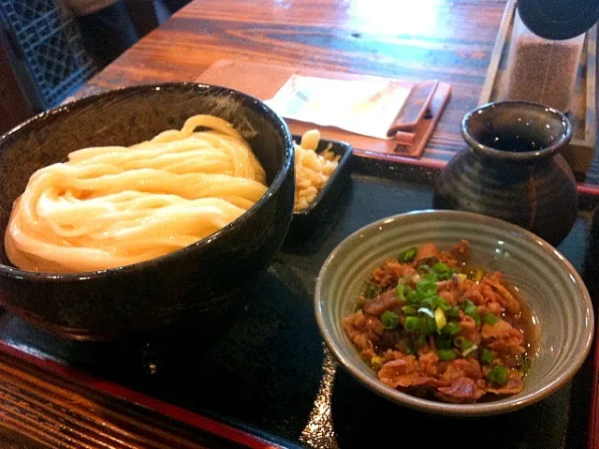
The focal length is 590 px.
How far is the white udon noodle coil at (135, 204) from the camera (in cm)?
34.9
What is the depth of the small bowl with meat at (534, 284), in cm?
35.7
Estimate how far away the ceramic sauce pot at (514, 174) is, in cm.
39.5
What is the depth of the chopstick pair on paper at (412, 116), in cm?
56.7
